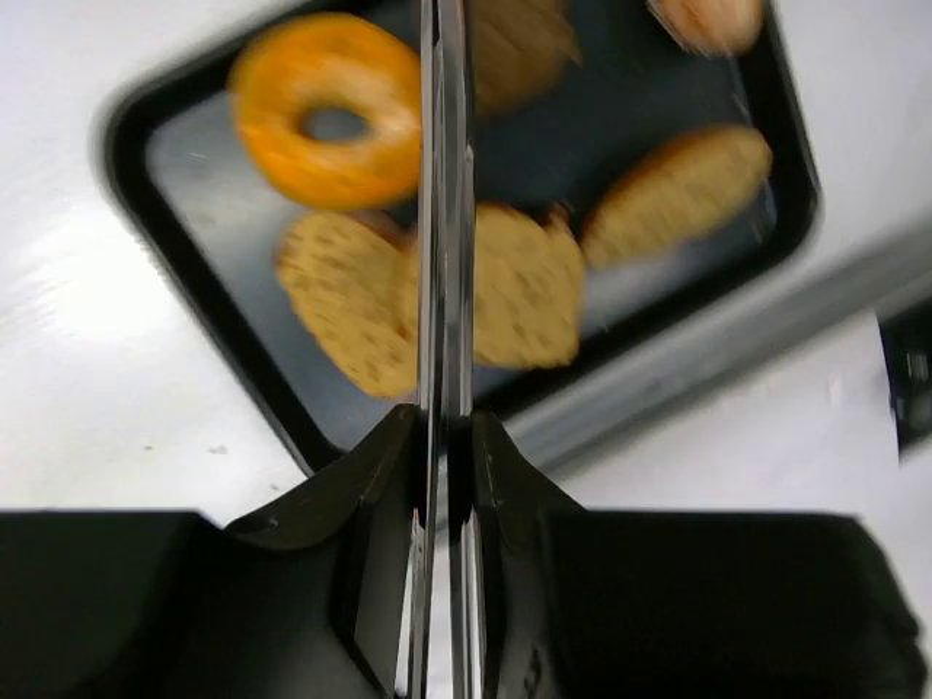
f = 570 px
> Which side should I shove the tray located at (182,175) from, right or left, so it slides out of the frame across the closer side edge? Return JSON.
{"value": "right"}
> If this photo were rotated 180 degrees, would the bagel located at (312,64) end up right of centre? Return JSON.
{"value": "yes"}
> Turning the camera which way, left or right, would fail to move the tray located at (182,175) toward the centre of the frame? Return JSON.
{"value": "right"}
